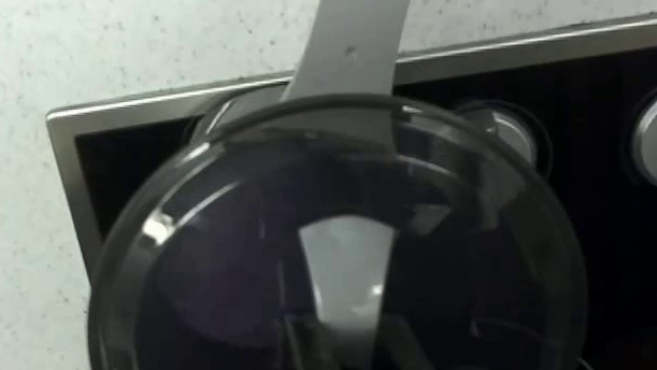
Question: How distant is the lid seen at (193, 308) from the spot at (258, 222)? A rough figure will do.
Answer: 25 millimeters

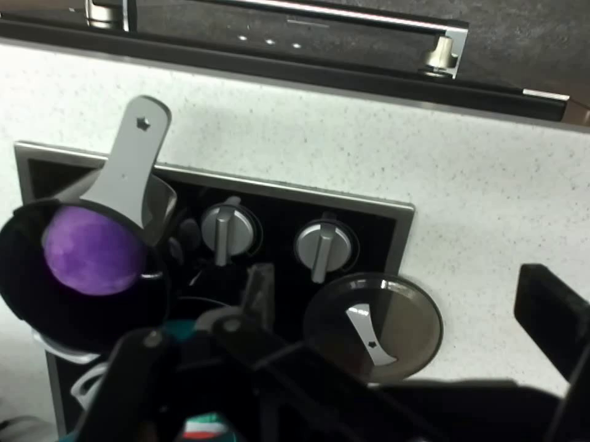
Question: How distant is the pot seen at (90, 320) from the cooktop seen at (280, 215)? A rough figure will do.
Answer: 150 millimeters

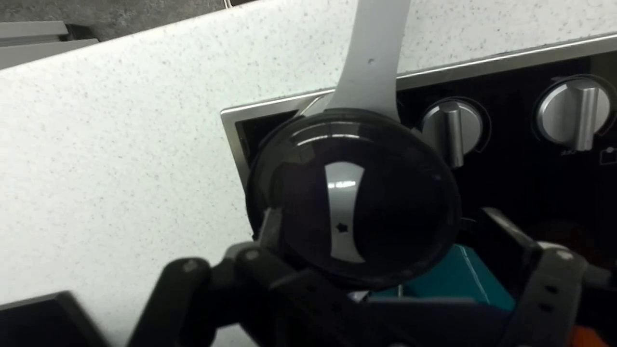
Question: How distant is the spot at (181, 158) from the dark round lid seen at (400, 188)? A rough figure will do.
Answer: 199 millimeters

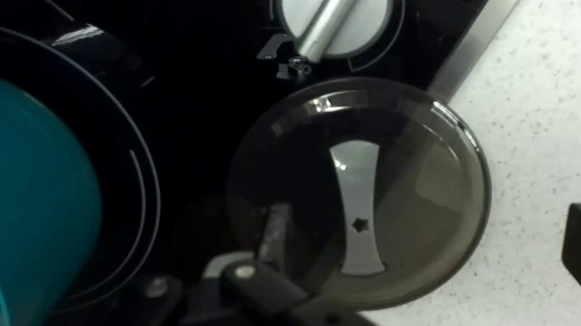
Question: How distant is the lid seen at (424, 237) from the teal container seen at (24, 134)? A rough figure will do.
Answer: 159 millimeters

